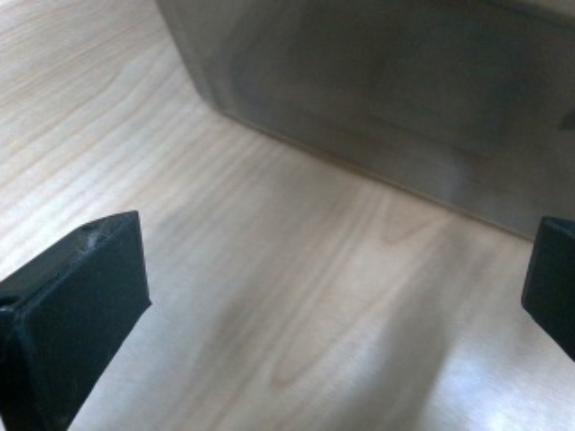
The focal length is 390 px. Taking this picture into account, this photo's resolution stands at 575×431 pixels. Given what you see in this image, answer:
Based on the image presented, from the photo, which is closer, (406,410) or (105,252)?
(105,252)

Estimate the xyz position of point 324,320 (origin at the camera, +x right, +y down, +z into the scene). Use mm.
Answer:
(12, 34, 124)

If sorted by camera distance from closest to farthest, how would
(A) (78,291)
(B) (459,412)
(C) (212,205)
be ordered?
1. (A) (78,291)
2. (B) (459,412)
3. (C) (212,205)

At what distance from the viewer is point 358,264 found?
0.13 m

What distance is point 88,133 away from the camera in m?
0.15

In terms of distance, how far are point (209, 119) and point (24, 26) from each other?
4.02 inches

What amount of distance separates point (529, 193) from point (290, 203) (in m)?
0.07

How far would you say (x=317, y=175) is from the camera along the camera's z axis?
0.15 metres

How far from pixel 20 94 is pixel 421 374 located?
18.5 cm

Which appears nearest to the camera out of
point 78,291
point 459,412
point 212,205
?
point 78,291

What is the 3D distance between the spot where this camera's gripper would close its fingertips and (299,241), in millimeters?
24

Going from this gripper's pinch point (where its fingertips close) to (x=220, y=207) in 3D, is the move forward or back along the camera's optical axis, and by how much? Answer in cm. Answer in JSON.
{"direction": "forward", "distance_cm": 2.7}

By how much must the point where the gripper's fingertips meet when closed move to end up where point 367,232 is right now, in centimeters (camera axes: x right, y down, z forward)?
(1.5, -0.2, 2.3)

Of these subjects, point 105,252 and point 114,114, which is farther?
point 114,114

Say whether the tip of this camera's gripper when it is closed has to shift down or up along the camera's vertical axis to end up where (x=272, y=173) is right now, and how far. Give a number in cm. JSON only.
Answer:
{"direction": "up", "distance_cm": 2.3}

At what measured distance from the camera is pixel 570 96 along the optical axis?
0.07 m

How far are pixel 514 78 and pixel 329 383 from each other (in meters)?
0.09

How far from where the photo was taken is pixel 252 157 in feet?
0.49

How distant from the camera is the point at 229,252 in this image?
13.4cm

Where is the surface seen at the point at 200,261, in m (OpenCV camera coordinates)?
(-0.029, 0.015, 0.132)

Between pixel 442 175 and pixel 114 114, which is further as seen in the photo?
pixel 114 114

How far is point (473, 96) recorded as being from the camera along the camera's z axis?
3.09 inches

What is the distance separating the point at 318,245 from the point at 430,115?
6.1cm

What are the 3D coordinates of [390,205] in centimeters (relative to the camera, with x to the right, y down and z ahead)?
(3.8, -0.4, 14.1)

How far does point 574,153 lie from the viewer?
0.08 m

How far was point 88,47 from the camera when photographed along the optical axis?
17.3 cm

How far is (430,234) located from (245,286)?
0.07 m
